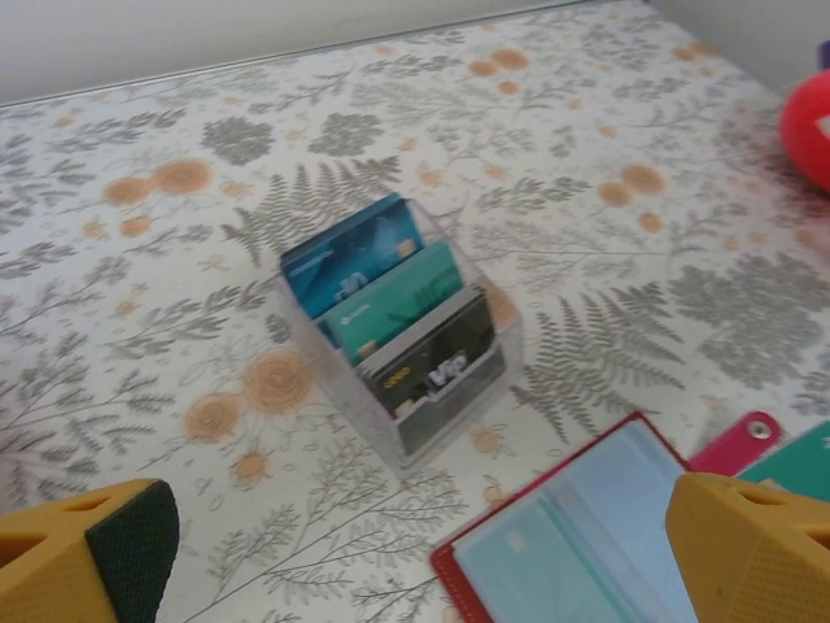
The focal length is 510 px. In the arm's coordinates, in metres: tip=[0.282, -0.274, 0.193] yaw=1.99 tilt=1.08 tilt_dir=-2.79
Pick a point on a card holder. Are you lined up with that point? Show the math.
Card holder: at (407, 435)
Where the gripper would land, going straight down: (376, 612)
Offset right in the image ≈ 0.012 m
Offset up in the image ≈ 0.079 m
Image right, in the arm's axes = (cos(yaw), sin(yaw)) = (cos(1.99), sin(1.99)) = (-0.407, 0.913)
Image up, in the arm's axes = (-sin(yaw), cos(yaw)) = (-0.913, -0.407)
Move = offset right × image right + offset up × image up = 0.012 × (-0.407, 0.913) + 0.079 × (-0.913, -0.407) = (-0.077, -0.021) m
Target = tip + move = (0.282, -0.274) + (-0.077, -0.021) = (0.205, -0.295) m
Length of the move = √((-0.077)² + (-0.021)²) = 0.080 m
Lined up (within 0.02 m)? 0.080 ≥ 0.02, so no
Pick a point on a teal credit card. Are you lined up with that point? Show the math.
Teal credit card: at (381, 310)
Where the gripper would land, going straight down: (376, 612)
Offset right in the image ≈ -0.005 m
Offset up in the image ≈ 0.139 m
Image right, in the arm's axes = (cos(yaw), sin(yaw)) = (cos(1.99), sin(1.99)) = (-0.407, 0.913)
Image up, in the arm's axes = (-sin(yaw), cos(yaw)) = (-0.913, -0.407)
Move = offset right × image right + offset up × image up = -0.005 × (-0.407, 0.913) + 0.139 × (-0.913, -0.407) = (-0.125, -0.061) m
Target = tip + move = (0.282, -0.274) + (-0.125, -0.061) = (0.157, -0.335) m
Length of the move = √((-0.125)² + (-0.061)²) = 0.139 m
Lined up (within 0.02 m)? 0.139 ≥ 0.02, so no
